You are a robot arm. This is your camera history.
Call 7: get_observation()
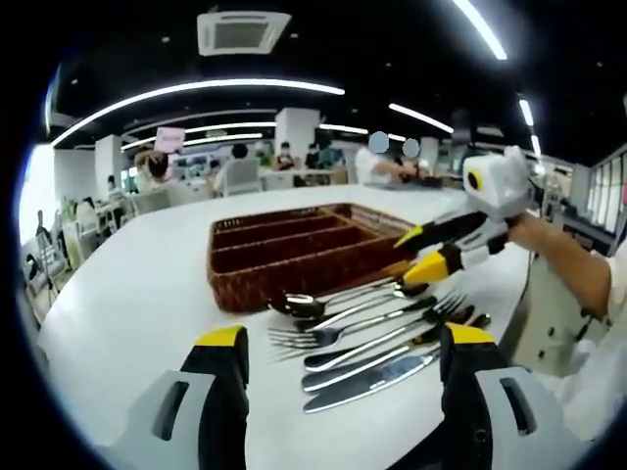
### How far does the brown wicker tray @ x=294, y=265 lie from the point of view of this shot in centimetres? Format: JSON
{"result_cm": 23.7}

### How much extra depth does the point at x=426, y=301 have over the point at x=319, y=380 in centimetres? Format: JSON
{"result_cm": 9.6}

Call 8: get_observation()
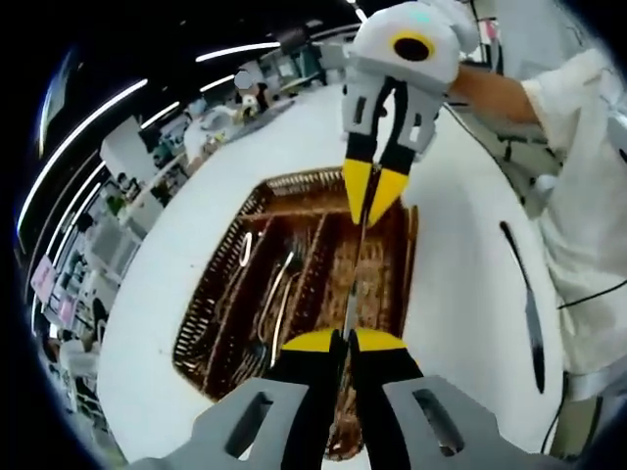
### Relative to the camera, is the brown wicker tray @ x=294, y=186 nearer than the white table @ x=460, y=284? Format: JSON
{"result": false}

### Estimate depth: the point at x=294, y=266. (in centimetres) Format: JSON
{"result_cm": 27.1}

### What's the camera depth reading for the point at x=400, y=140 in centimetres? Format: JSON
{"result_cm": 13.7}

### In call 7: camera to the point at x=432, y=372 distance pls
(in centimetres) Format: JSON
{"result_cm": 14.1}

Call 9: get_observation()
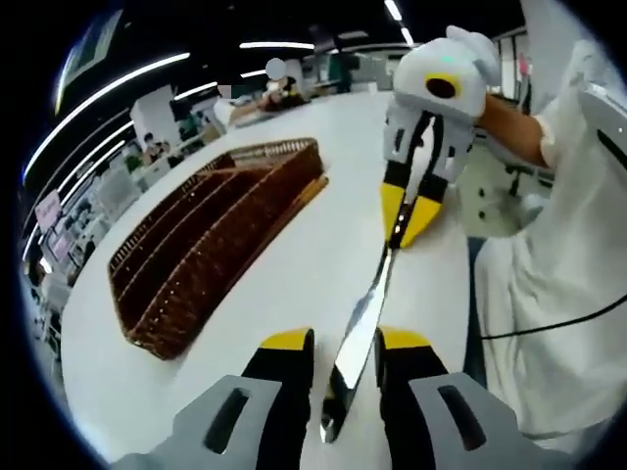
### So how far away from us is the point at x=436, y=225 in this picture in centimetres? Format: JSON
{"result_cm": 19.1}

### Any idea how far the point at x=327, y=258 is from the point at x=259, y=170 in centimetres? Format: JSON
{"result_cm": 16.4}

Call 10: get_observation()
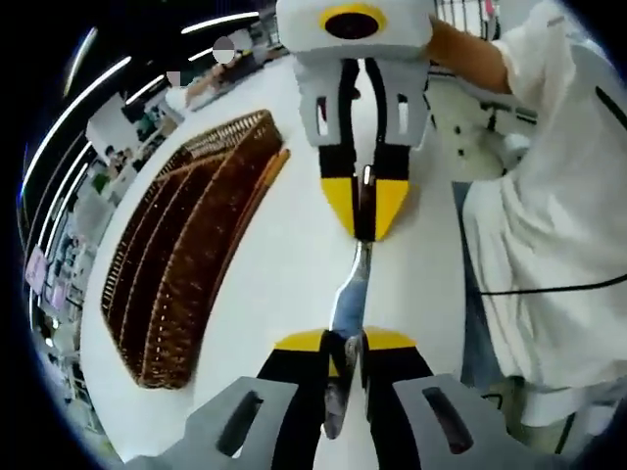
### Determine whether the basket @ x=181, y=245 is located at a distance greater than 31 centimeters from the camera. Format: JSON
{"result": false}

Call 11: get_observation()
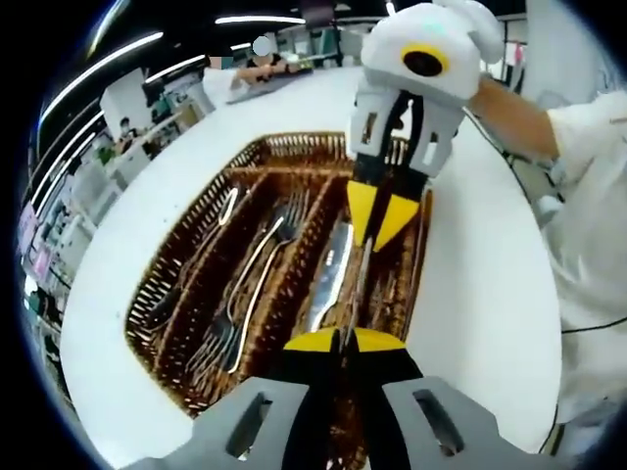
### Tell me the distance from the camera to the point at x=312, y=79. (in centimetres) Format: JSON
{"result_cm": 90.1}

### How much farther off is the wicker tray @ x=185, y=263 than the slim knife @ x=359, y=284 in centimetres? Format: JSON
{"result_cm": 6.5}

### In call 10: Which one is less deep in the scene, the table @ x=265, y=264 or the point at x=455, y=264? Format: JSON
{"result": "point at x=455, y=264"}

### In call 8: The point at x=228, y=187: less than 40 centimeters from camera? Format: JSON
{"result": false}

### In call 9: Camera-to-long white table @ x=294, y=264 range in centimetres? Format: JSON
{"result_cm": 18.8}

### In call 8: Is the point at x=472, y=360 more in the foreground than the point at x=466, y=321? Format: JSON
{"result": true}

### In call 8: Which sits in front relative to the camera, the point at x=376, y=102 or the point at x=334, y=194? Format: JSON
{"result": "point at x=376, y=102"}

